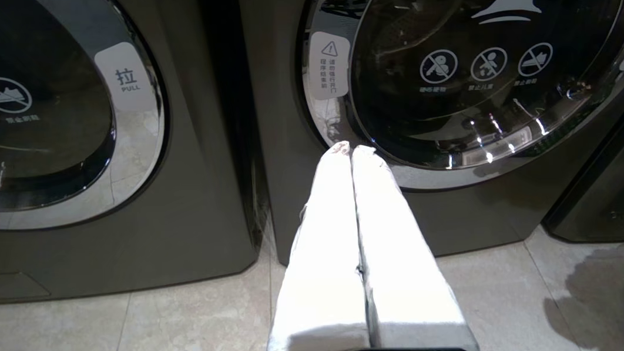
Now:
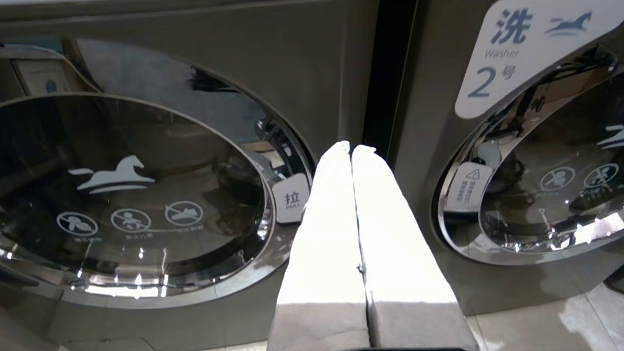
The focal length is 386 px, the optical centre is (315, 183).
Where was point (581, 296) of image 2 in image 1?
[519, 243]
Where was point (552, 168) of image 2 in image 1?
[428, 50]
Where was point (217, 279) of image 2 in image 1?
[79, 191]
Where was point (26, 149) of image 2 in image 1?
out of view
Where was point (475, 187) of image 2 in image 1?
[336, 69]
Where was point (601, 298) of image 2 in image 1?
[540, 246]
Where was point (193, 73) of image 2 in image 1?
out of view
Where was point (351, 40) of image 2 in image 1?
out of view
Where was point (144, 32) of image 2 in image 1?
out of view
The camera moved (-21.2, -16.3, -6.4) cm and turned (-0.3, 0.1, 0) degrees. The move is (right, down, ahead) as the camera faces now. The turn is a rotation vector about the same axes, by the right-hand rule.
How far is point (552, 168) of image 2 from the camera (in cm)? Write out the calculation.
Same point in image 1: (428, 50)
Lens distortion: small
With the camera's turn undone = (428, 50) rotated by (0.3, -0.1, 0) degrees = (427, 48)
Shift in x = 427 - 552 = -125 px
Pixels from centre = 427 - 315 = 112 px
Depth = (focal length × move right - pixels from centre × move ahead) / shift = (386 × (-21.2) - 112 × (-6.4)) / (-125) = (-8183.2 - (-716.8)) / (-125) = -7466.4 / (-125) = 59.7 cm
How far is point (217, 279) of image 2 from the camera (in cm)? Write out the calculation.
Same point in image 1: (79, 191)
Lens distortion: small
With the camera's turn undone = (79, 191) rotated by (0.3, -0.1, 0) degrees = (78, 189)
Shift in x = 78 - 217 = -139 px
Pixels from centre = 78 - 315 = -237 px
Depth = (focal length × move right - pixels from centre × move ahead) / shift = (386 × (-21.2) - (-237) × (-6.4)) / (-139) = (-8183.2 - 1516.8) / (-139) = -9700 / (-139) = 69.8 cm
